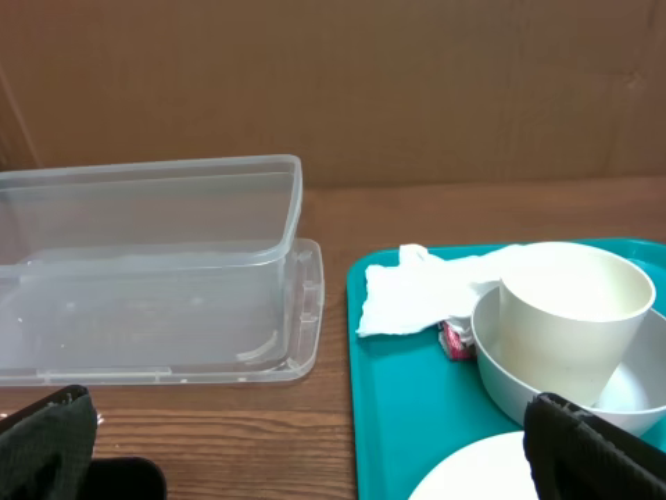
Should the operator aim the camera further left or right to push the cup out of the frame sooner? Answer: Left.
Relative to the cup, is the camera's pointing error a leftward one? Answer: Yes.
